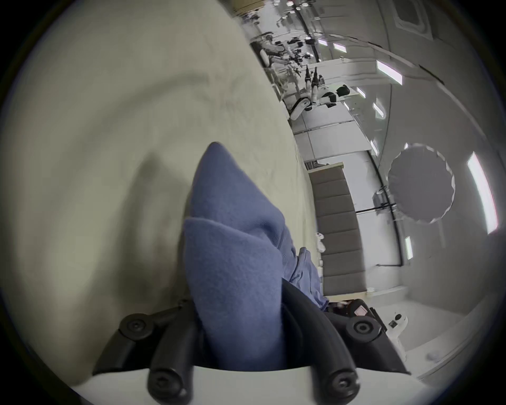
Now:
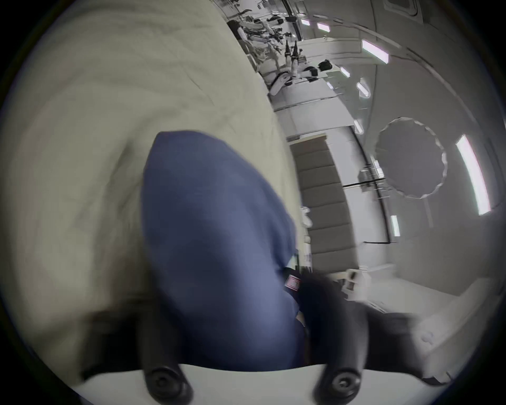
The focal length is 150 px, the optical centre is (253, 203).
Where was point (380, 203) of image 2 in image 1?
[394, 226]
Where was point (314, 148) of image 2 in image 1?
[331, 177]
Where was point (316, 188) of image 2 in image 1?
[331, 216]
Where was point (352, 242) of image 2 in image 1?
[362, 266]
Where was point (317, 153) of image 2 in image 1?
[334, 182]
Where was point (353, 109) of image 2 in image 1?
[369, 131]
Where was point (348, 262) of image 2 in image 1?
[356, 285]
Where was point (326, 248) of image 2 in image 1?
[337, 272]
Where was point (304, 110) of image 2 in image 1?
[322, 134]
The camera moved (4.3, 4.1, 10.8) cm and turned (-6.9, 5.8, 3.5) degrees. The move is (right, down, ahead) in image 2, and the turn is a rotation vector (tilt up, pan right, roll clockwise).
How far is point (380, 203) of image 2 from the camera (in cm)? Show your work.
Same point in image 1: (394, 226)
Lens distortion: too large to triangulate
Estimated depth: about 510.5 cm
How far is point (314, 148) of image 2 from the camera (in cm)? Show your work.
Same point in image 1: (331, 177)
Lens distortion: too large to triangulate
Estimated depth: about 119.1 cm
